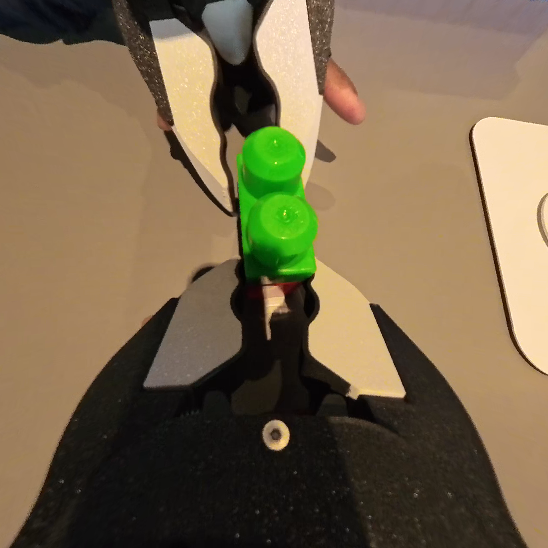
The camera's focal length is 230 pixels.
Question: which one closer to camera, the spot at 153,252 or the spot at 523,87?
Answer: spot at 153,252

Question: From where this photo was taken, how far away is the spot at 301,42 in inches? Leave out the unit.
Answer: 4

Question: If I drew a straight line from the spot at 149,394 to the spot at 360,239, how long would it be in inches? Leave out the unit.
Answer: 6

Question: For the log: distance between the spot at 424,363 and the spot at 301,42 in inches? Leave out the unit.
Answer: 6

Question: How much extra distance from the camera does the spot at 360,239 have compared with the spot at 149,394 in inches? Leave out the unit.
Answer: 4

